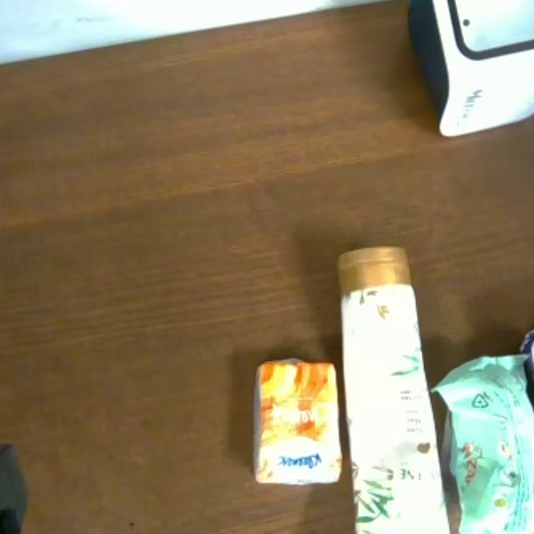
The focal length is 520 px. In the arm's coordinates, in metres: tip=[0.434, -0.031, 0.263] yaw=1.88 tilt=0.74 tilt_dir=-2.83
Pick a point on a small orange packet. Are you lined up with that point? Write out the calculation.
Small orange packet: pixel (299, 454)
Going straight down, the gripper lands at: (283, 450)
Gap right in the image ≈ 0.011 m
Gap up in the image ≈ -0.002 m
Image right, in the arm's axes = (cos(yaw), sin(yaw)) = (cos(1.88), sin(1.88)) = (-0.304, 0.953)
Image up, in the arm's axes = (-sin(yaw), cos(yaw)) = (-0.953, -0.304)
Move = gap right × image right + gap up × image up = 0.011 × (-0.304, 0.953) + (-0.002) × (-0.953, -0.304) = (-0.001, 0.011) m
Goal = tip + move = (0.434, -0.031) + (-0.001, 0.011) = (0.433, -0.020) m
Distance to move = √((-0.001)² + 0.011²) = 0.011 m
Lined up (within 0.02 m)? 0.011 < 0.02, so yes
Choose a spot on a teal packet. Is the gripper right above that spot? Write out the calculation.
Teal packet: pixel (491, 437)
Going straight down, the gripper lands at: (283, 450)
Gap right in the image ≈ 0.126 m
Gap up in the image ≈ 0.009 m
Image right, in the arm's axes = (cos(yaw), sin(yaw)) = (cos(1.88), sin(1.88)) = (-0.304, 0.953)
Image up, in the arm's axes = (-sin(yaw), cos(yaw)) = (-0.953, -0.304)
Move = gap right × image right + gap up × image up = 0.126 × (-0.304, 0.953) + 0.009 × (-0.953, -0.304) = (-0.047, 0.117) m
Goal = tip + move = (0.434, -0.031) + (-0.047, 0.117) = (0.387, 0.086) m
Distance to move = √((-0.047)² + 0.117²) = 0.126 m
Lined up (within 0.02 m)? 0.126 ≥ 0.02, so no
